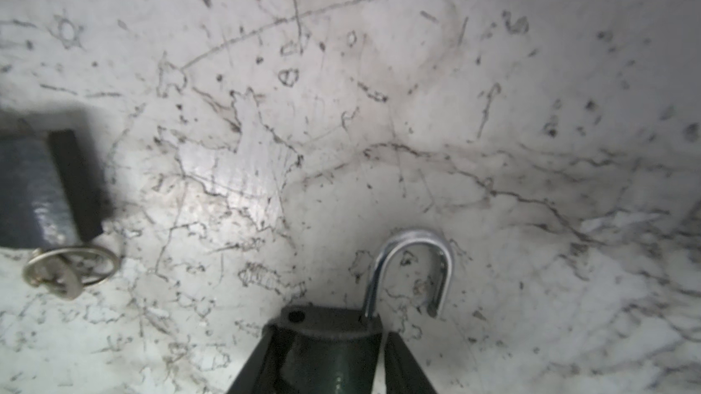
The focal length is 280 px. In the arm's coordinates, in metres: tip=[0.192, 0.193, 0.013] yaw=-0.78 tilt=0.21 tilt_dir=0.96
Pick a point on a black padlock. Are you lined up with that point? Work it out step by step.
Black padlock: at (328, 366)
Spot straight below the gripper: (333, 349)
Offset right in the image ≈ 0.000 m
Offset up in the image ≈ 0.006 m (measured in the arm's xy plane; from this camera angle, the point appears below the landing spot)
Image right, in the arm's axes = (cos(yaw), sin(yaw)) = (cos(-0.78), sin(-0.78)) = (0.711, -0.703)
Image up, in the arm's axes = (-sin(yaw), cos(yaw)) = (0.703, 0.711)
Move = offset right · image right + offset up · image up = 0.000 · (0.711, -0.703) + 0.006 · (0.703, 0.711) = (0.004, 0.004) m
Goal = tip + move = (0.192, 0.193) + (0.004, 0.004) = (0.196, 0.197) m
Distance to move = √(0.004² + 0.004²) = 0.006 m
Lined up (within 0.02 m)? 0.006 < 0.02, so yes
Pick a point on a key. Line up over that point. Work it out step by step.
Key: at (63, 272)
Spot straight below the gripper: (333, 349)
Offset right in the image ≈ -0.078 m
Offset up in the image ≈ 0.029 m
Image right, in the arm's axes = (cos(yaw), sin(yaw)) = (cos(-0.78), sin(-0.78)) = (0.711, -0.703)
Image up, in the arm's axes = (-sin(yaw), cos(yaw)) = (0.703, 0.711)
Move = offset right · image right + offset up · image up = -0.078 · (0.711, -0.703) + 0.029 · (0.703, 0.711) = (-0.035, 0.075) m
Goal = tip + move = (0.192, 0.193) + (-0.035, 0.075) = (0.157, 0.268) m
Distance to move = √((-0.035)² + 0.075²) = 0.083 m
Already lined up (within 0.02 m)? 0.083 ≥ 0.02, so no
